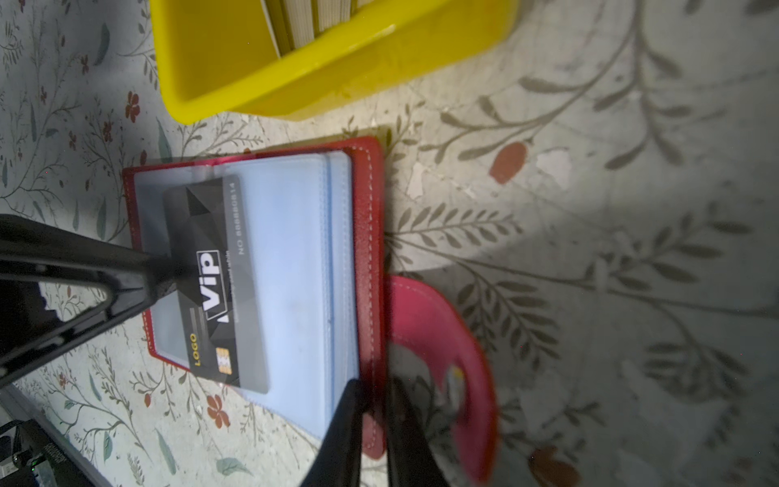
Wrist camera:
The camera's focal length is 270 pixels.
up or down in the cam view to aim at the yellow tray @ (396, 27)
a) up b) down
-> a) up
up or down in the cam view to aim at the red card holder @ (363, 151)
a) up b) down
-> a) up
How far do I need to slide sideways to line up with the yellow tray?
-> 4mm right
